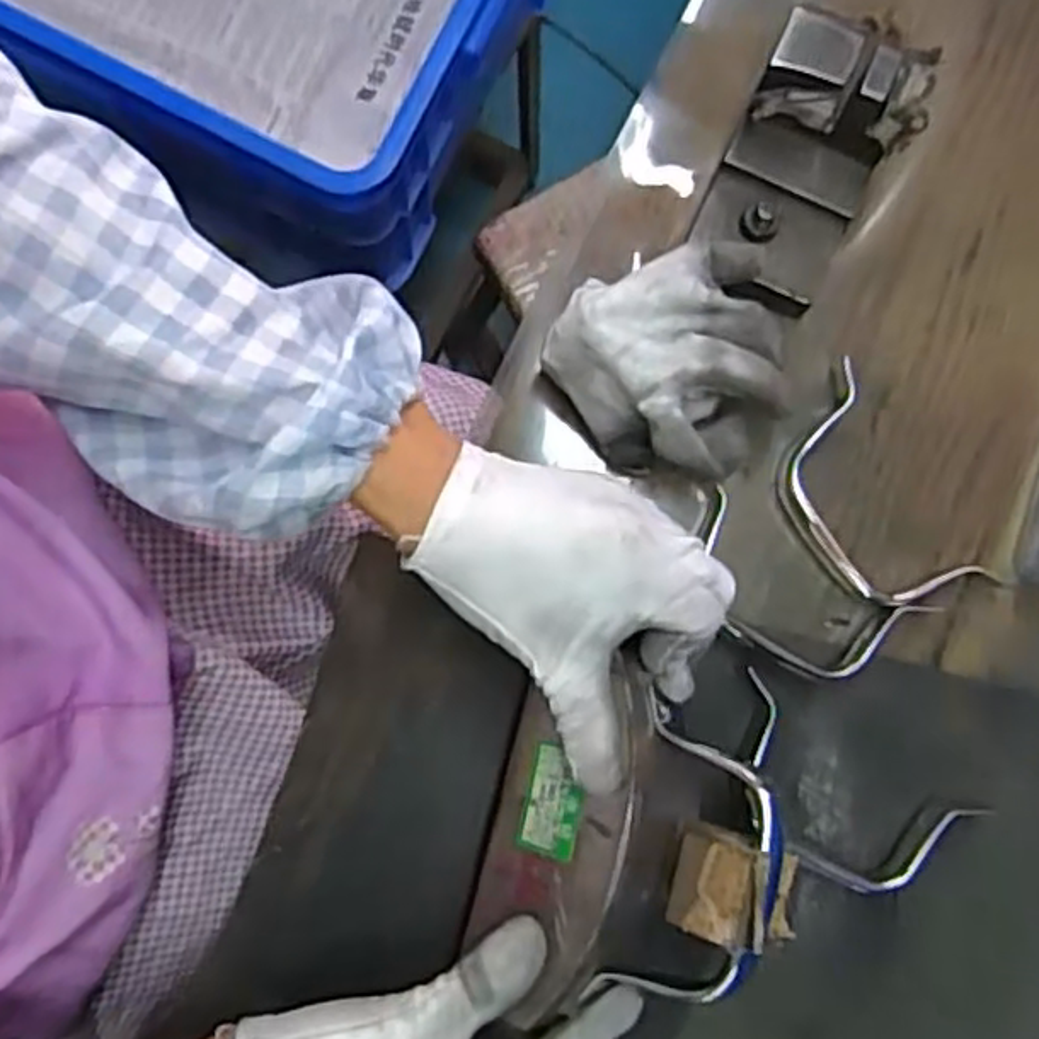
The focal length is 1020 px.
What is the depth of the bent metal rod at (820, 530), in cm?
44.1
